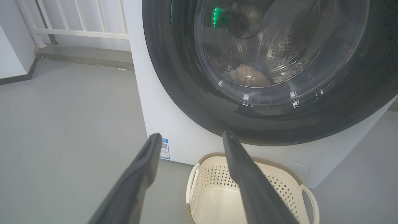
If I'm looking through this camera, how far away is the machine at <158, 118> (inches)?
about 20.2 inches
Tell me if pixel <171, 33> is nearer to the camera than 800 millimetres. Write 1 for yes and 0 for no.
1
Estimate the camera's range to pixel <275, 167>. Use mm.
about 445 millimetres
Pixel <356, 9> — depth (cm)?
about 25.1 centimetres
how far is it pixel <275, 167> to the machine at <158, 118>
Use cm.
about 38.4 centimetres
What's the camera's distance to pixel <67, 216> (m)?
about 0.414 metres
